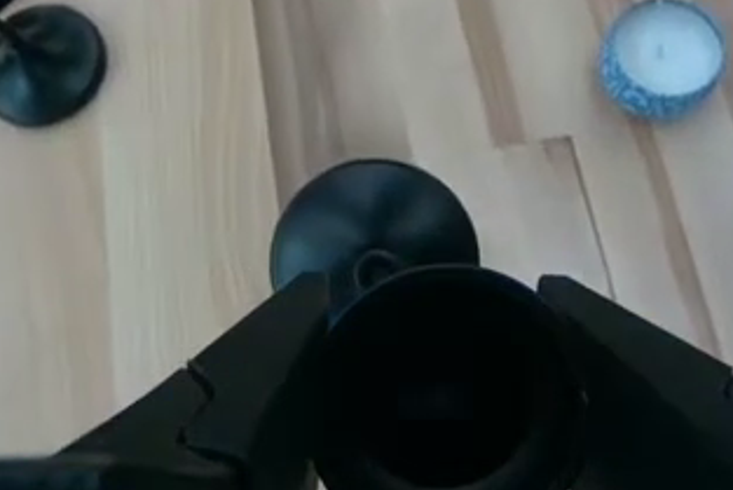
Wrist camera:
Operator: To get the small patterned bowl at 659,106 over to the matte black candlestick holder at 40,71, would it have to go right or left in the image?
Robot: left
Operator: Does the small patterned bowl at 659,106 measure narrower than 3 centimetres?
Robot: no
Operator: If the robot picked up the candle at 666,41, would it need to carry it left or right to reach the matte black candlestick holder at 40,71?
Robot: left
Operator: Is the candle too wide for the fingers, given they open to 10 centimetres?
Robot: no
